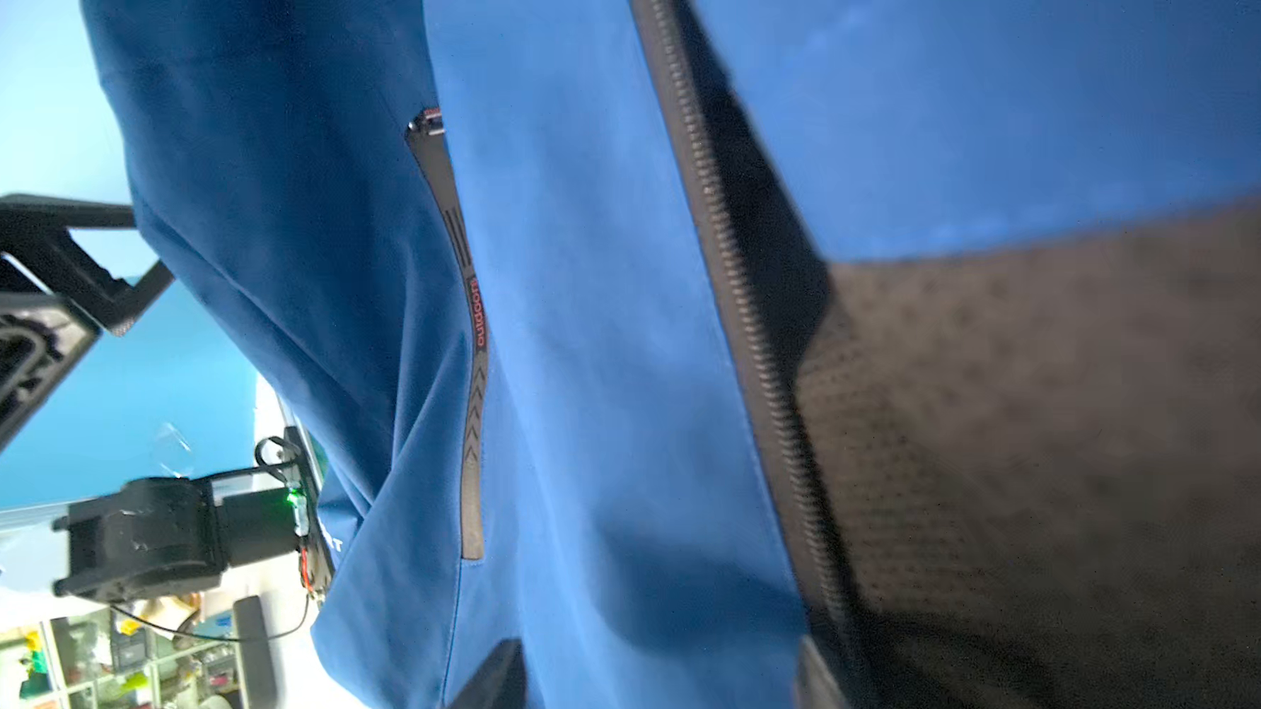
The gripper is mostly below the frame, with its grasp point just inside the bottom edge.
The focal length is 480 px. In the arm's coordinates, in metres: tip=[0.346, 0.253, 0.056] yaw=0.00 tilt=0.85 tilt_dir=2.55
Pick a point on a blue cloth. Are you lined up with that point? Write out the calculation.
Blue cloth: at (247, 113)
Going straight down, the gripper lands at: (686, 632)
Gap right in the image ~ -0.147 m
Gap up in the image ~ 0.136 m
Image right, in the arm's axes = (cos(yaw), sin(yaw)) = (cos(0.00), sin(0.00)) = (1.000, 0.000)
Image up, in the arm's axes = (-sin(yaw), cos(yaw)) = (0.000, 1.000)
Move = gap right * image right + gap up * image up = -0.147 * (1.000, 0.000) + 0.136 * (0.000, 1.000) = (-0.147, 0.136) m
Goal = tip + move = (0.346, 0.253) + (-0.147, 0.136) = (0.199, 0.389) m
Distance to move = sqrt((-0.147)**2 + 0.136**2) = 0.200 m
Lined up (within 0.02 m)? 0.200 >= 0.02, so no
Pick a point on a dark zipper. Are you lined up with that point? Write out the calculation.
Dark zipper: at (817, 593)
Going straight down, the gripper lands at: (686, 632)
Gap right in the image ~ 0.027 m
Gap up in the image ~ 0.014 m
Image right, in the arm's axes = (cos(yaw), sin(yaw)) = (cos(0.00), sin(0.00)) = (1.000, 0.000)
Image up, in the arm's axes = (-sin(yaw), cos(yaw)) = (0.000, 1.000)
Move = gap right * image right + gap up * image up = 0.027 * (1.000, 0.000) + 0.014 * (0.000, 1.000) = (0.027, 0.014) m
Goal = tip + move = (0.346, 0.253) + (0.027, 0.014) = (0.373, 0.267) m
Distance to move = sqrt(0.027**2 + 0.014**2) = 0.030 m
Lined up (within 0.02 m)? 0.030 >= 0.02, so no
